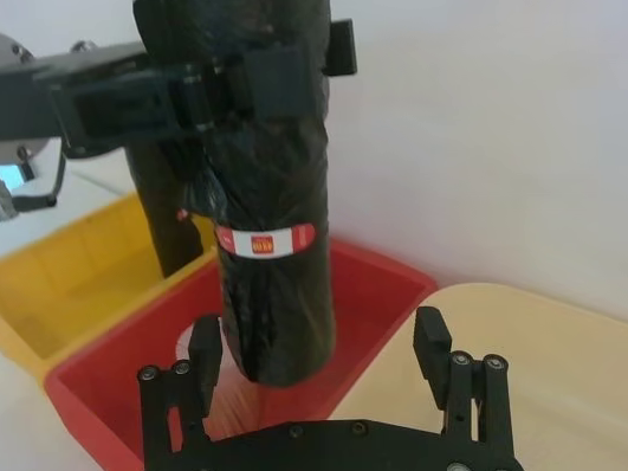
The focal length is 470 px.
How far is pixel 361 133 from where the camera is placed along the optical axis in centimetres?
37.8

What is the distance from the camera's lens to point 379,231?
416 millimetres

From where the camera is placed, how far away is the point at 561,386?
1.154 ft

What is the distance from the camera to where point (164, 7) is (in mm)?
126

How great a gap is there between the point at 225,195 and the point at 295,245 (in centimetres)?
3.0

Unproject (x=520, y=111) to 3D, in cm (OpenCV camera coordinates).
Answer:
(13.2, -7.9, 29.9)

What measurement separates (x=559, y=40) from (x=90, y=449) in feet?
1.18

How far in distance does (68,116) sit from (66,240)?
1.308 ft

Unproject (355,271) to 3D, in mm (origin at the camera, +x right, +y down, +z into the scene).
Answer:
(35, 31, 410)

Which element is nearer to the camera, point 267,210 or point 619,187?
point 267,210

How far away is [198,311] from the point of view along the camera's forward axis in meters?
0.40

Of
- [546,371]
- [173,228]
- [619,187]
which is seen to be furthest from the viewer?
[173,228]

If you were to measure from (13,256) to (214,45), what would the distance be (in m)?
0.42

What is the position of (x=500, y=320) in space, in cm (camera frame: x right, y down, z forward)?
(14.0, 6.3, 35.7)

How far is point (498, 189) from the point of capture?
33.3 centimetres

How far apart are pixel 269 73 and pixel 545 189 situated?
0.25 meters

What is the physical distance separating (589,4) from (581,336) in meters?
0.21

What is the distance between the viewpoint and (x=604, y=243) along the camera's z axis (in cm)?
30.7

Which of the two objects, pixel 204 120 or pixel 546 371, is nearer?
pixel 204 120

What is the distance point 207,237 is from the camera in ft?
1.71

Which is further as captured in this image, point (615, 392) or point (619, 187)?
point (615, 392)

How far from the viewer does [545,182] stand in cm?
31.1

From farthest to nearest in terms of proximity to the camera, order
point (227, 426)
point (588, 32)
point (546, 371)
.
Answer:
1. point (546, 371)
2. point (227, 426)
3. point (588, 32)
